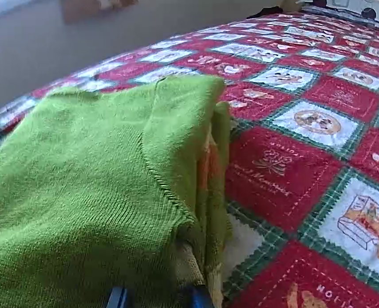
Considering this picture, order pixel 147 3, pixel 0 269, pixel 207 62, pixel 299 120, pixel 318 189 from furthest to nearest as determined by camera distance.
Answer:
1. pixel 147 3
2. pixel 207 62
3. pixel 299 120
4. pixel 318 189
5. pixel 0 269

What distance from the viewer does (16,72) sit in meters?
1.093

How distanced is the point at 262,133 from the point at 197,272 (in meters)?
0.170

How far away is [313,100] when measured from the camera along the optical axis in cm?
30.3

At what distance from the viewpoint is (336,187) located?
180 mm

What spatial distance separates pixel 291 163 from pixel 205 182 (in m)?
0.092

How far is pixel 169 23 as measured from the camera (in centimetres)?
158.8

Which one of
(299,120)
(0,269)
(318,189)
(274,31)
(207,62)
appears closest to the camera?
(0,269)

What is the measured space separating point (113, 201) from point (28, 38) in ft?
4.430

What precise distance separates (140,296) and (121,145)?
9.2 centimetres

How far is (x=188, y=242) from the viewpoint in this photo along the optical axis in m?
0.111

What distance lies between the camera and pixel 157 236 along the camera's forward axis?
0.107 meters

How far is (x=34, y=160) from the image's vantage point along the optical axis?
0.576 feet

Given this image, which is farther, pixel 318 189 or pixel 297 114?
pixel 297 114

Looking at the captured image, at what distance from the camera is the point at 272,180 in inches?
7.52

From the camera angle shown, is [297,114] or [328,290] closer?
[328,290]

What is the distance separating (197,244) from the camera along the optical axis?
0.113 metres

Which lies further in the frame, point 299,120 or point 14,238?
point 299,120

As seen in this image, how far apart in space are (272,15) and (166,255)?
4.269 ft

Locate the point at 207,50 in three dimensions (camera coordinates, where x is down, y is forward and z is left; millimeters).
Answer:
(-211, 525, -40)

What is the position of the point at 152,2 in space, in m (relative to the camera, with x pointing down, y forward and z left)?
(-0.928, 1.461, 0.183)

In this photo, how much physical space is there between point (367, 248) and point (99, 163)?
0.558ft

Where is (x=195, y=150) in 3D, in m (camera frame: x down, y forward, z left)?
(-0.002, 0.150, -0.003)
